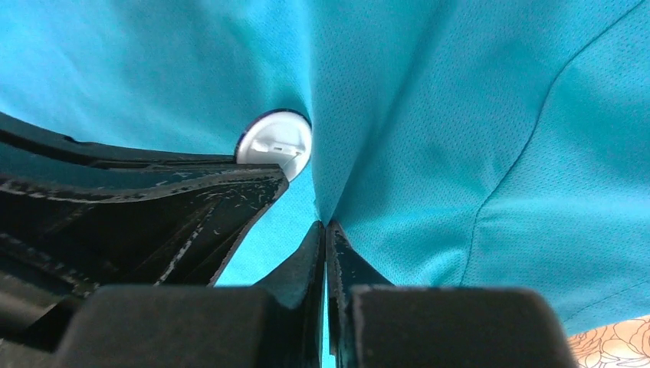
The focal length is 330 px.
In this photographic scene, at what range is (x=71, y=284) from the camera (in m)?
0.091

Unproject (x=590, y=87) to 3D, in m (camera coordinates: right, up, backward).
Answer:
(0.094, 0.036, -0.117)

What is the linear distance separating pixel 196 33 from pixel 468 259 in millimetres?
175

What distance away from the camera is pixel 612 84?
0.377 ft

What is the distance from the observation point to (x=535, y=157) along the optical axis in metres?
0.128

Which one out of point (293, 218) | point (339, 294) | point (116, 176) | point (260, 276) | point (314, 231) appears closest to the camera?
point (339, 294)

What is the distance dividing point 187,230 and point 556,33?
152 mm

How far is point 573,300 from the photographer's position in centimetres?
15.0

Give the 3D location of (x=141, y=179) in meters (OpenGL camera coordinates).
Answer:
(-0.060, 0.003, -0.106)

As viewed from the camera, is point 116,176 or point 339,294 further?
point 116,176

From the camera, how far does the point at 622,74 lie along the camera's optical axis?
0.113m

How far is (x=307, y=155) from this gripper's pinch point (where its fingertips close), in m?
0.037

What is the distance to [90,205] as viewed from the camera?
0.094 m

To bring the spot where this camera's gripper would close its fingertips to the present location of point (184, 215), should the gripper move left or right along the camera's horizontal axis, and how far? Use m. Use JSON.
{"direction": "left", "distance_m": 0.054}

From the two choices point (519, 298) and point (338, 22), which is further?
point (338, 22)

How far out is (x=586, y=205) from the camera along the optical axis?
13.1 centimetres

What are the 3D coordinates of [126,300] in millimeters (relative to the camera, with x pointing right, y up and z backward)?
(-21, -11, -34)

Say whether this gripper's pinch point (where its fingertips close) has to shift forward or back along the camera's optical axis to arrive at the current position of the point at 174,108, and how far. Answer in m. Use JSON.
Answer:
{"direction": "forward", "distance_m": 0.042}

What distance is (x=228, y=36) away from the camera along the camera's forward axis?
0.163 m

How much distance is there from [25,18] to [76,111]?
2.37 inches

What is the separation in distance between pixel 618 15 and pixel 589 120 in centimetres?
3.5

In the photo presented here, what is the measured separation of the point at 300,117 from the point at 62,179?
9.0 centimetres

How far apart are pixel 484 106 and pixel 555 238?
6.7 cm

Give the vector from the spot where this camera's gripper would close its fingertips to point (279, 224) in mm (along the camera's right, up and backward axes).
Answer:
(-28, -3, -45)

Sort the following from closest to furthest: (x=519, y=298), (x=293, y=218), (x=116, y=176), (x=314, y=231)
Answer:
(x=519, y=298)
(x=116, y=176)
(x=314, y=231)
(x=293, y=218)

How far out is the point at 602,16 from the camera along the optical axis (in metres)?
0.111

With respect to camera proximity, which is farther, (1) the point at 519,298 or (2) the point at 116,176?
(2) the point at 116,176
